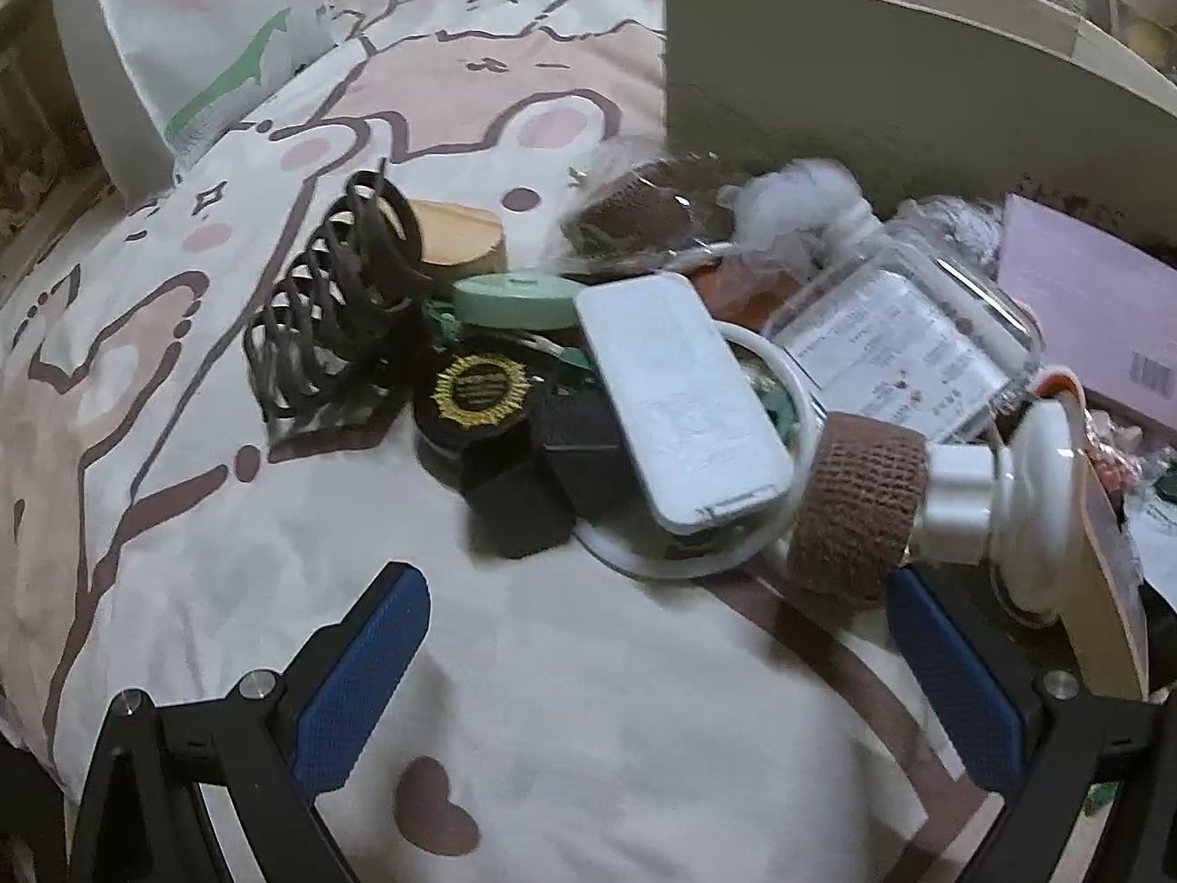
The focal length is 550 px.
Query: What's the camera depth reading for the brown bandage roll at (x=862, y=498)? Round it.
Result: Roughly 11 cm.
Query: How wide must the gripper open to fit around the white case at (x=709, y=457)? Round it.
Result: Roughly 4 cm.
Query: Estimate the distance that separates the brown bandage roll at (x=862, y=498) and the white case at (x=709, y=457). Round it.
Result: Roughly 4 cm.
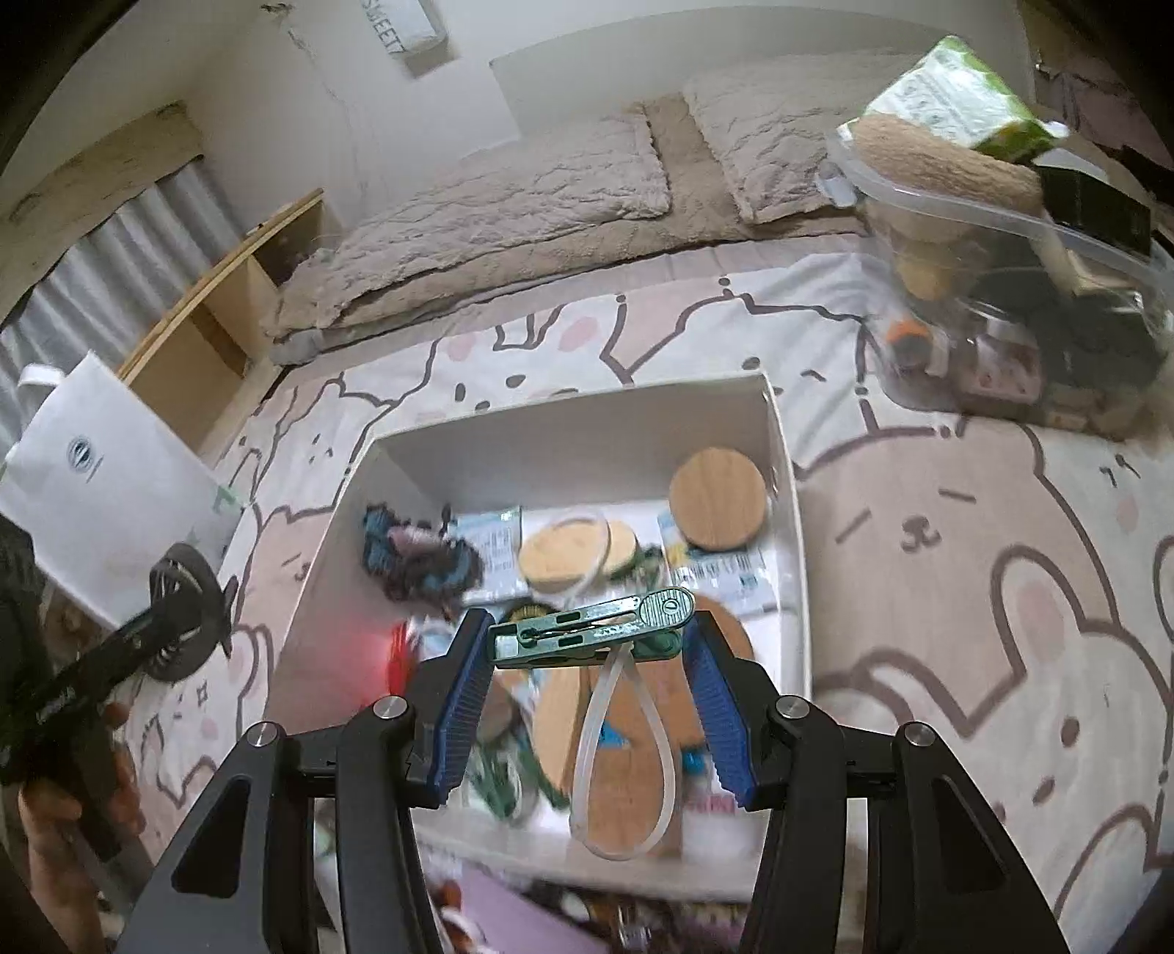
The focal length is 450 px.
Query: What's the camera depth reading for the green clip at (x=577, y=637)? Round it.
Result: Roughly 11 cm.
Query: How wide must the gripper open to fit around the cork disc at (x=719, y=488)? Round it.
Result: Roughly 7 cm.
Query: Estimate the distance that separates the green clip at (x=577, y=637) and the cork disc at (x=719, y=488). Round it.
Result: Roughly 20 cm.
